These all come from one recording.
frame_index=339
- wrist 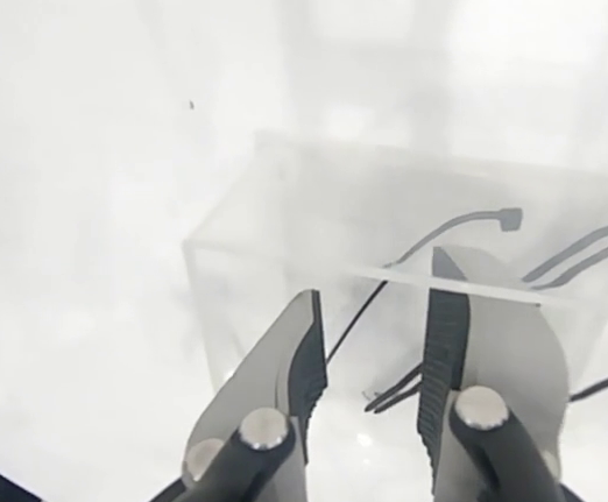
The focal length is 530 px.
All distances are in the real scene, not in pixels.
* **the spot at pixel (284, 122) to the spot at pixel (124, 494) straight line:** 21 centimetres
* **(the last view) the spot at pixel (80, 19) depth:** 12 centimetres
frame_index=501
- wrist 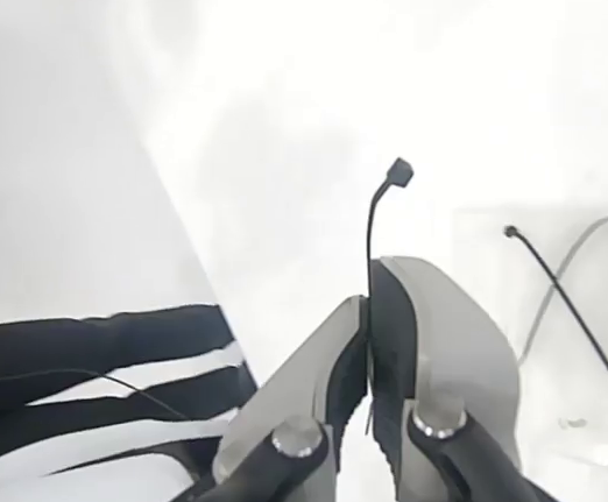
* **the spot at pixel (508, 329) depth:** 23 centimetres
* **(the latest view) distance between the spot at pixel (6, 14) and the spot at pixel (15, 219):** 103 centimetres
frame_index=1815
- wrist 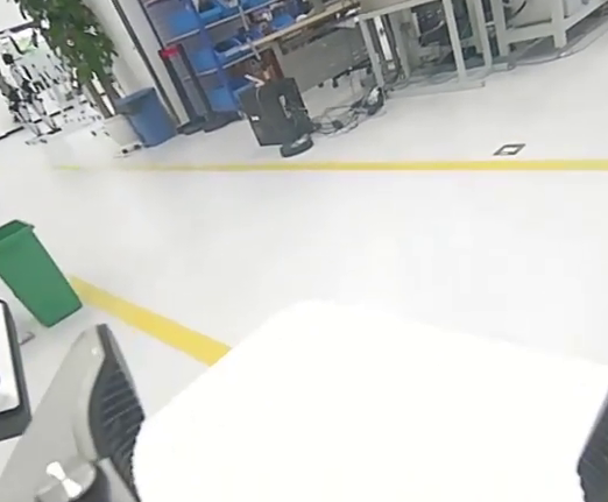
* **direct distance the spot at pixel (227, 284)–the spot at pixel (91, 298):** 85 centimetres
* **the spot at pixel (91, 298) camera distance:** 274 centimetres
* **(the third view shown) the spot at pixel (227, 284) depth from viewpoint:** 232 centimetres
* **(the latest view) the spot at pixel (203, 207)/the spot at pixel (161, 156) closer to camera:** the spot at pixel (203, 207)
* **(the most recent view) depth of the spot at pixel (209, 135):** 520 centimetres
